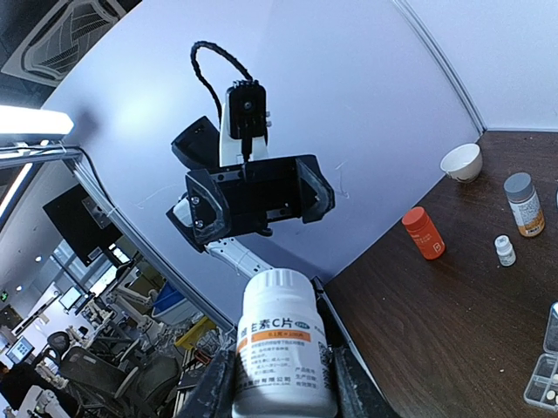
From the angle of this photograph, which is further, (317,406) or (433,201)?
(433,201)

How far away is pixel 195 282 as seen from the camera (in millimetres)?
785

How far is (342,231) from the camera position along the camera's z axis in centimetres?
81.3

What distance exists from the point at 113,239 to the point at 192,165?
660mm

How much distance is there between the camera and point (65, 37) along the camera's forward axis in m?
1.566

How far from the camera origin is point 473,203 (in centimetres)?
58.8

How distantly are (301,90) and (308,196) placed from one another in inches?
21.30

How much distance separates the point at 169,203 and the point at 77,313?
372.6 centimetres

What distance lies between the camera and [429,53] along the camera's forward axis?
75.3 cm

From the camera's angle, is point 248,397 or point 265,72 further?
point 265,72

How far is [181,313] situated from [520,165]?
1.116 m

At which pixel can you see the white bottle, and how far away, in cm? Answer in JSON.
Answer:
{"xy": [281, 348], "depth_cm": 8.1}

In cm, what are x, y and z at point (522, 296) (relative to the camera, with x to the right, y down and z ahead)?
(36.5, 13.7, 33.4)

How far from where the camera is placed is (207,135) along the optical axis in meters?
0.334

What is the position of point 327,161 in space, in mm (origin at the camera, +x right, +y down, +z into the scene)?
(116, -120, 773)

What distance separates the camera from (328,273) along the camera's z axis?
2.743 feet

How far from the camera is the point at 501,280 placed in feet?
1.271

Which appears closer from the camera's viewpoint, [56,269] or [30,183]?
[30,183]
